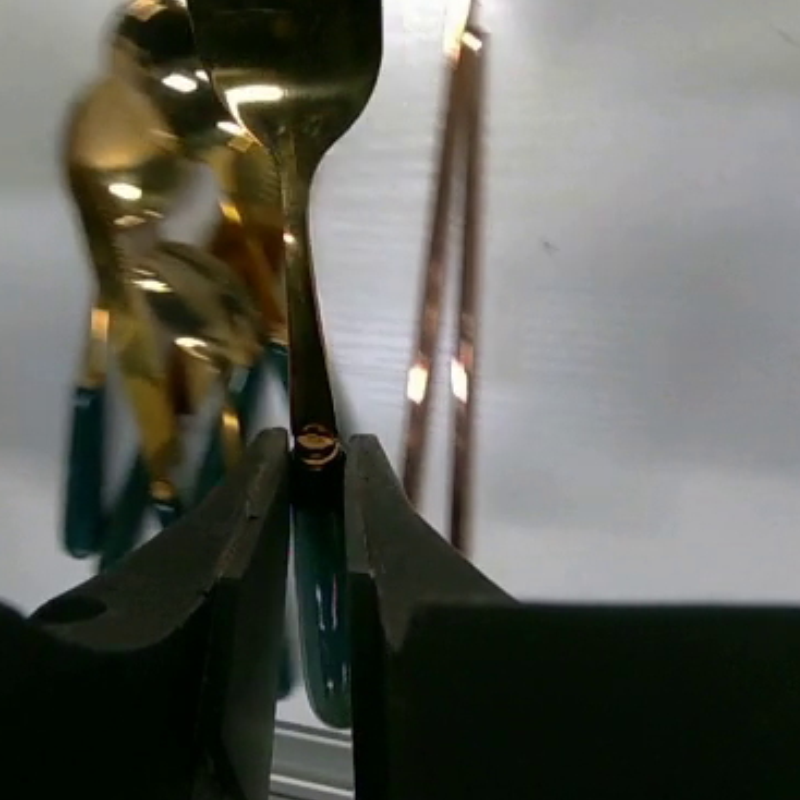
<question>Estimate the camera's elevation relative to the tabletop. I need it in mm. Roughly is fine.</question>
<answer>Approximately 219 millimetres.</answer>
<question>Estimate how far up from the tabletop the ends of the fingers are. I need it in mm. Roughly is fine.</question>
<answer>Approximately 100 millimetres.</answer>
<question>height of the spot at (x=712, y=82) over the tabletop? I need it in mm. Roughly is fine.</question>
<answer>Approximately 0 millimetres.</answer>
